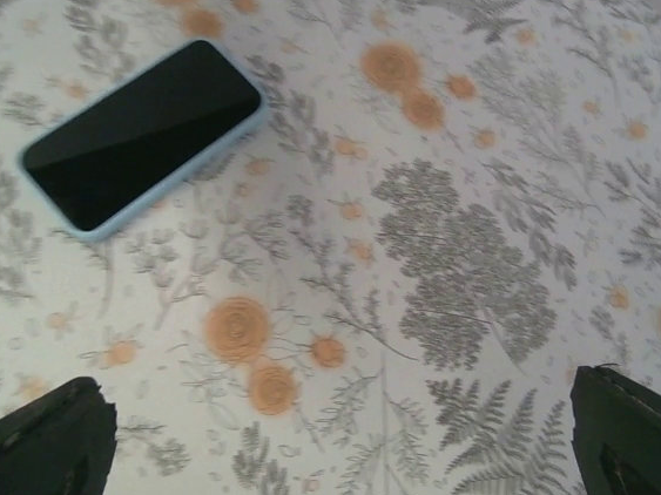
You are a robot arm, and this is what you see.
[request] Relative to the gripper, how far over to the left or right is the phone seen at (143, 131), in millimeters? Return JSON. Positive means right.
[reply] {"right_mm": -130}
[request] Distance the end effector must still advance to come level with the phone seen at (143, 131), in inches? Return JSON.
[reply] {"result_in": 9.4}
